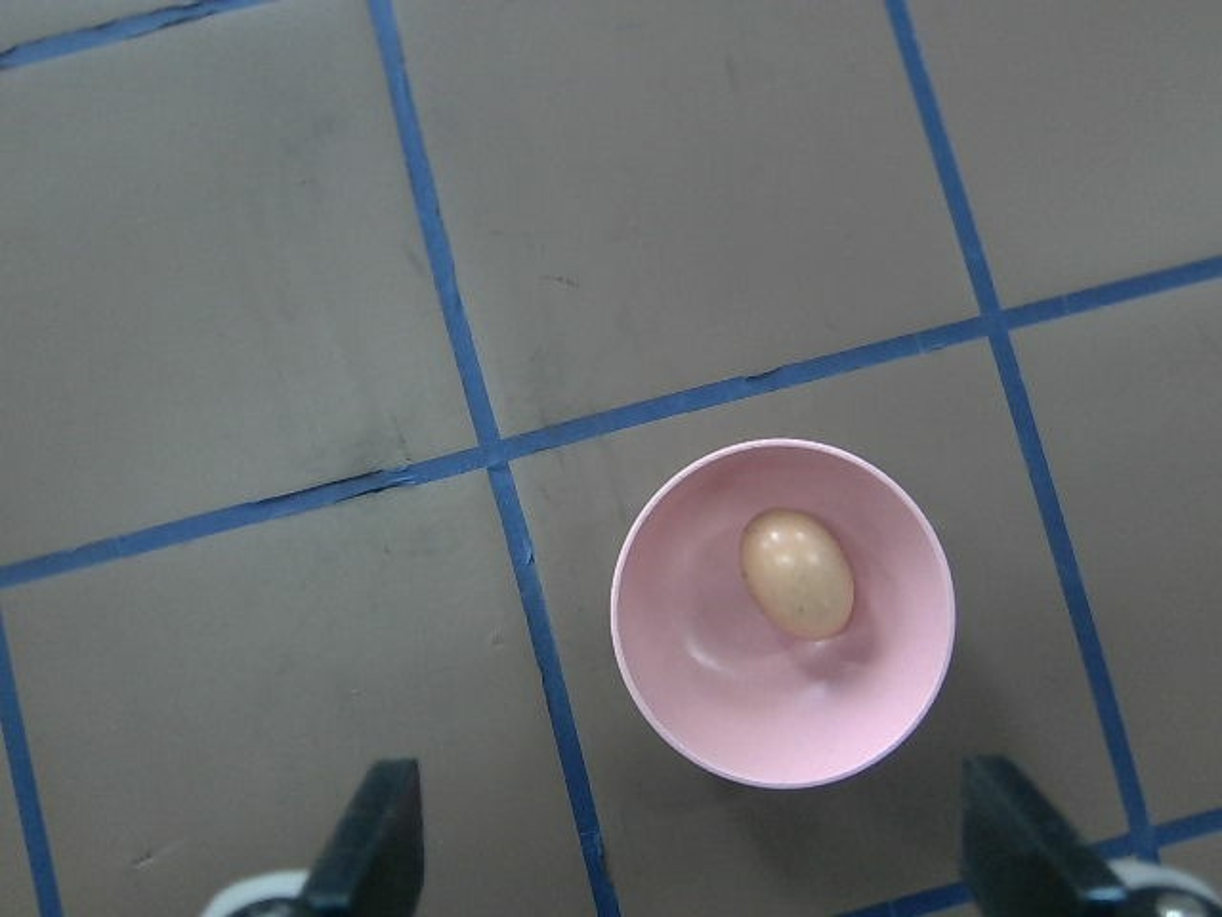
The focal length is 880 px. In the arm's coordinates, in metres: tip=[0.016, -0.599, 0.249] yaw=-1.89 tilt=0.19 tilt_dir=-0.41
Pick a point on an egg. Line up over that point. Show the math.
Egg: at (795, 564)
Spot straight below the gripper: (639, 642)
Error right in the image: about 0.066 m
Error up in the image: about 0.030 m
Image right, in the arm's axes = (cos(yaw), sin(yaw)) = (cos(-1.89), sin(-1.89)) = (-0.314, -0.949)
Image up, in the arm's axes = (-sin(yaw), cos(yaw)) = (0.949, -0.314)
Move = error right * image right + error up * image up = 0.066 * (-0.314, -0.949) + 0.030 * (0.949, -0.314) = (0.008, -0.072) m
Goal = tip + move = (0.016, -0.599) + (0.008, -0.072) = (0.024, -0.671) m
Distance to move = sqrt(0.008^2 + (-0.072)^2) = 0.072 m
Already lined up (within 0.02 m)? 0.072 >= 0.02, so no
